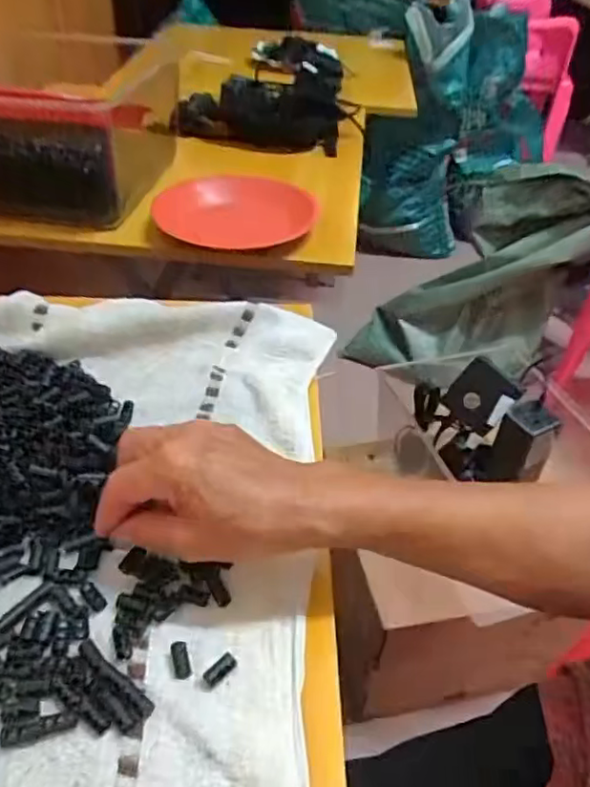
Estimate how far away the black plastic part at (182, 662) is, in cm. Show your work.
Edges: (176, 641), (184, 679)
Physical span ≈ 2.2 cm
Span in pixels = √((184 - 176)² + (679 - 641)²) = 39 px
Focal length ≈ 620 px
Distance from the camera = focal length · physical span / span in pixels = 620 · 2.2 / 39 = 35.0 cm
